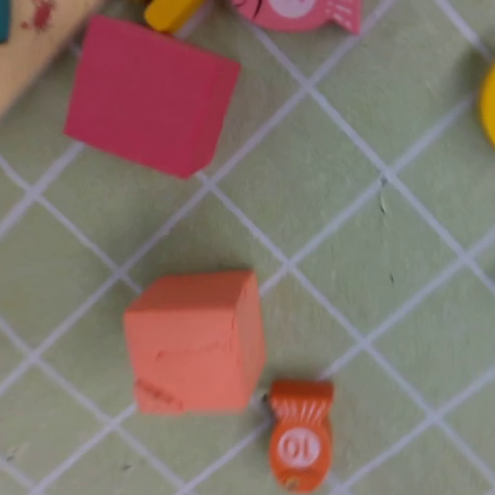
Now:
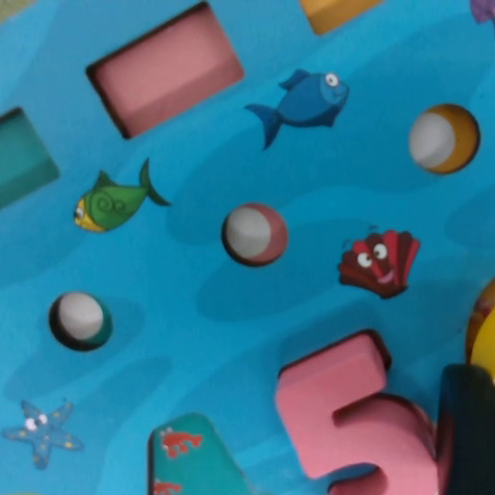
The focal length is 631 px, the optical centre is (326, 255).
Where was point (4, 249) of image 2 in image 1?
out of view
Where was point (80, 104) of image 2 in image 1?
out of view
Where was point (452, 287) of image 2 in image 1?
out of view
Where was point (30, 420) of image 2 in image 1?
out of view
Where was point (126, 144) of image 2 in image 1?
out of view
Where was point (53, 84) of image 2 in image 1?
out of view
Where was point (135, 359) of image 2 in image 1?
out of view
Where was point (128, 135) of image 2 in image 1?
out of view
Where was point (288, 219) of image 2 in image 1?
out of view
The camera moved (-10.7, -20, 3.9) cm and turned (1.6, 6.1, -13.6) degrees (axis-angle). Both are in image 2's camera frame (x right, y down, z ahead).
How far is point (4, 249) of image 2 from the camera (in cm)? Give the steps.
Match in image 1: out of view, so can't triangulate
Depth ≈ 11.7 cm
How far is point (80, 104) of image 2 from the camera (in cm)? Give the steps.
Match in image 1: out of view, so can't triangulate
Depth ≈ 11.0 cm
